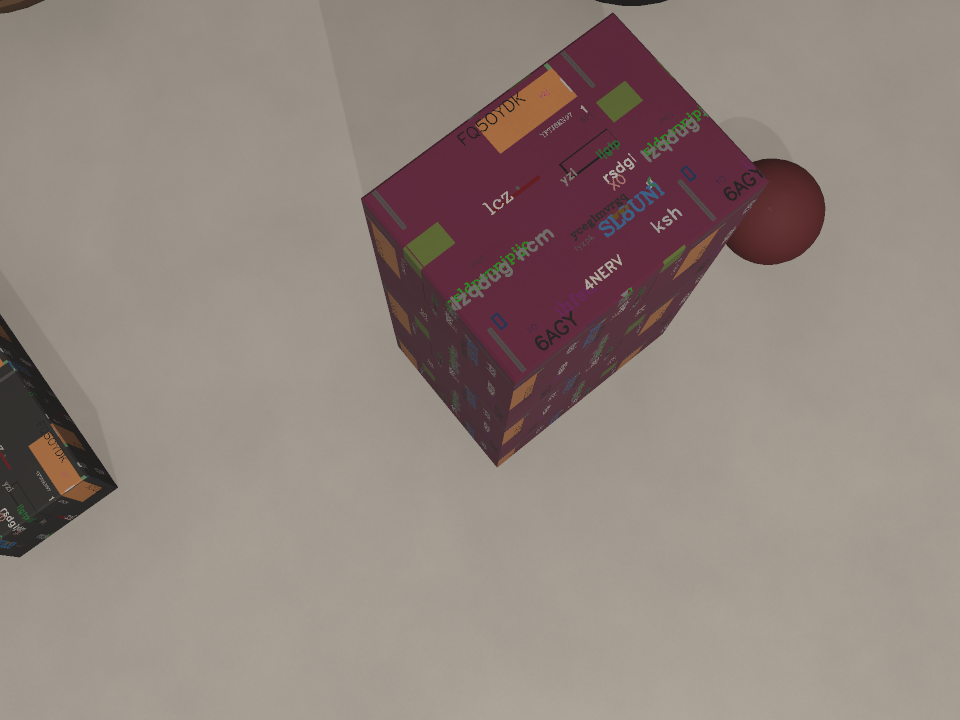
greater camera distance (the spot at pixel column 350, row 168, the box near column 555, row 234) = The spot at pixel column 350, row 168
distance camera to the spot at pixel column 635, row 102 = 29 centimetres
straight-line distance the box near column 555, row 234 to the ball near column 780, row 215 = 16 centimetres
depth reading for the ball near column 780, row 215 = 41 centimetres
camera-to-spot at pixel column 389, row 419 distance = 43 centimetres
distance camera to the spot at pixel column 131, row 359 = 44 centimetres
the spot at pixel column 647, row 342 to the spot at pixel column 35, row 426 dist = 24 centimetres
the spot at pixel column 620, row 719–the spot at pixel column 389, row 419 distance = 15 centimetres
